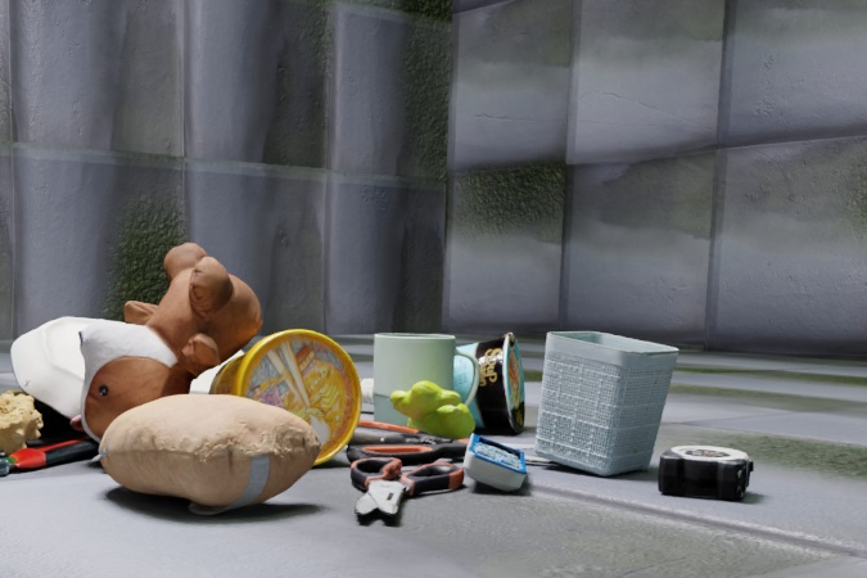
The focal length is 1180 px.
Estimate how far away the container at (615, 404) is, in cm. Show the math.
Endpoints: (614, 334), (586, 472)
Physical size ~ 12.3 cm
Apparent size = sqrt((614 - 586)**2 + (472 - 334)**2) = 141 px
Distance from the camera = focal length * physical size / apparent size = 1180 * 12.3 / 141 = 102.9 cm
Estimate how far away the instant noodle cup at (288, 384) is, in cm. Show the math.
Endpoints: (231, 358), (350, 440)
Physical size ~ 13.0 cm
Apparent size = sqrt((350 - 231)**2 + (440 - 358)**2) = 145 px
Distance from the camera = focal length * physical size / apparent size = 1180 * 13.0 / 145 = 105.8 cm
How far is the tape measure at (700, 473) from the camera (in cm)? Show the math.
Endpoints: (658, 468), (750, 476)
Physical size ~ 7.3 cm
Apparent size = sqrt((750 - 658)**2 + (476 - 468)**2) = 92 px
Distance from the camera = focal length * physical size / apparent size = 1180 * 7.3 / 92 = 93.6 cm
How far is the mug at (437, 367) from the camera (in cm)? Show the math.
Endpoints: (373, 380), (472, 380)
Physical size ~ 10.4 cm
Apparent size = 472 - 373 = 99 px
Distance from the camera = focal length * physical size / apparent size = 1180 * 10.4 / 99 = 124.0 cm
